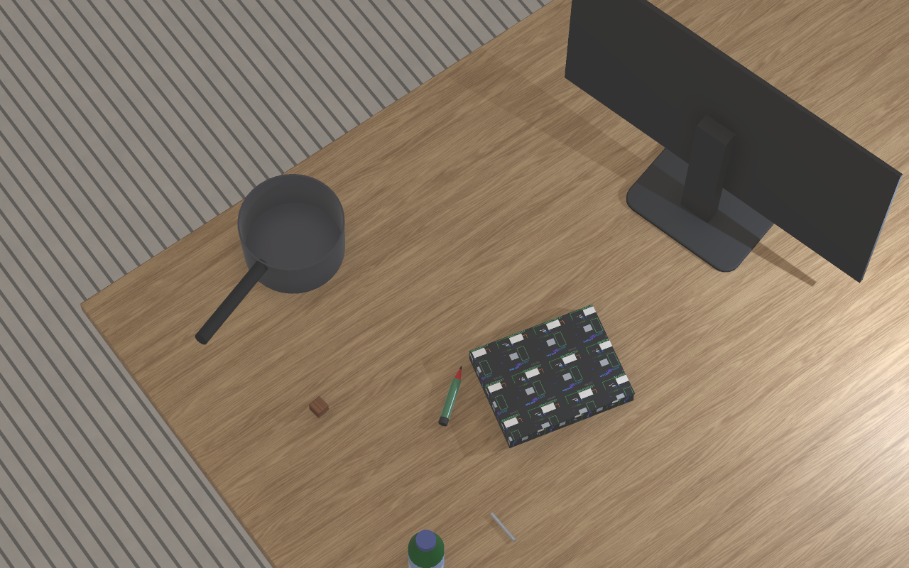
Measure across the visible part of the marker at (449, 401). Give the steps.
Actual size ≈ 10.3 cm
Edge pixels: (442, 425), (461, 366)
Size in pixels = √((461 − 442)² + (425 − 366)²) = 62 px
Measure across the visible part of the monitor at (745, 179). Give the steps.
Actual size ≈ 58.5 cm
Edge pixels: (566, 57), (868, 262)
Size in pixels = √((868 − 566)² + (262 − 57)²) = 365 px
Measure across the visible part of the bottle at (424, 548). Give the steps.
Actual size ≈ 5.3 cm
Edge pixels: (408, 548), (444, 548)
Size in pixels = 444 − 408 = 36 px
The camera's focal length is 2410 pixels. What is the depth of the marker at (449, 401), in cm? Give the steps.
Depth = focal length × actual size / size in pixels = 2410 × 10.3 / 62 = 400.4 cm
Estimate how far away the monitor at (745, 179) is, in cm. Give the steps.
Depth = focal length × actual size / size in pixels = 2410 × 58.5 / 365 = 386.3 cm
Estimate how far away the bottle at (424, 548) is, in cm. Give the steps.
Depth = focal length × actual size / size in pixels = 2410 × 5.3 / 36 = 354.8 cm
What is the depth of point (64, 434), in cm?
462.2
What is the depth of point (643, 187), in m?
3.946
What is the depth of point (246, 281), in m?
3.769
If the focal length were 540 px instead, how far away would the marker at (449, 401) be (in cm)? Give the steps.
Depth = focal length × actual size / size in pixels = 540 × 10.3 / 62 = 89.7 cm
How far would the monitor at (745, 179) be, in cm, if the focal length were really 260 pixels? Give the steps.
Depth = focal length × actual size / size in pixels = 260 × 58.5 / 365 = 41.7 cm
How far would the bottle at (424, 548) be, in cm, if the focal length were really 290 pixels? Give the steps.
Depth = focal length × actual size / size in pixels = 290 × 5.3 / 36 = 42.7 cm
